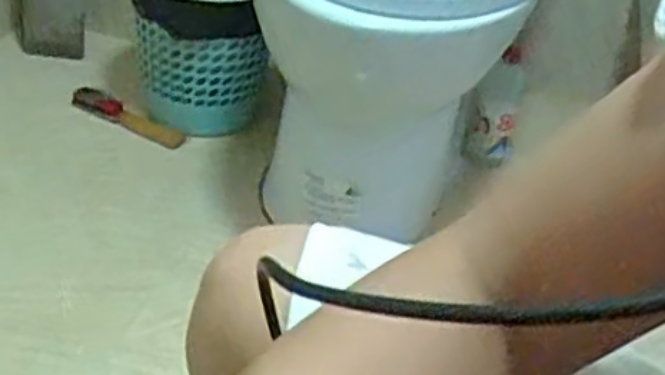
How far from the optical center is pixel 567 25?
1.339 m

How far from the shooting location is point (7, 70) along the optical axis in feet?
4.519

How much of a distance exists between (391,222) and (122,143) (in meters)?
0.407

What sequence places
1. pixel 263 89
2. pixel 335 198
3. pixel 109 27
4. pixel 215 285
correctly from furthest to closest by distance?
pixel 109 27, pixel 263 89, pixel 335 198, pixel 215 285

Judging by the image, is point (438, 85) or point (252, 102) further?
point (252, 102)

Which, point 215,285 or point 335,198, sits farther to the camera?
point 335,198

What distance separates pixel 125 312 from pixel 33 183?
0.893 ft

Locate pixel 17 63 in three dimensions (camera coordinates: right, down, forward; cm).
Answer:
(-52.7, -20.7, 139.6)

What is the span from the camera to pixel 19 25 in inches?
53.77

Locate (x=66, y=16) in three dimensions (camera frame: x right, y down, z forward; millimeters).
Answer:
(-449, -289, 1413)

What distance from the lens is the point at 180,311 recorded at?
1015mm

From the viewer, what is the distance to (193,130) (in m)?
1.326

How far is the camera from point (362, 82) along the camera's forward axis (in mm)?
1021

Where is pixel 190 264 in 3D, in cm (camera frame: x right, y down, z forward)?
(-17.6, 9.5, 107.5)

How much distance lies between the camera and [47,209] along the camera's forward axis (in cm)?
111.5

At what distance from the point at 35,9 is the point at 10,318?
606 millimetres

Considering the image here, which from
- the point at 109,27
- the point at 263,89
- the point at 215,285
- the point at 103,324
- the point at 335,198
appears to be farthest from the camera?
the point at 109,27

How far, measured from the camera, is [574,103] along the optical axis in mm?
1402

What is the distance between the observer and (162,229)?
1118 mm

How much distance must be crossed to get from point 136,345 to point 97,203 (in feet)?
0.806

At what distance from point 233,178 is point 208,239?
128 millimetres

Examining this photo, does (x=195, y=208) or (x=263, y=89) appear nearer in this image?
(x=195, y=208)

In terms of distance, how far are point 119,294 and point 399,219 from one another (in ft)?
1.245
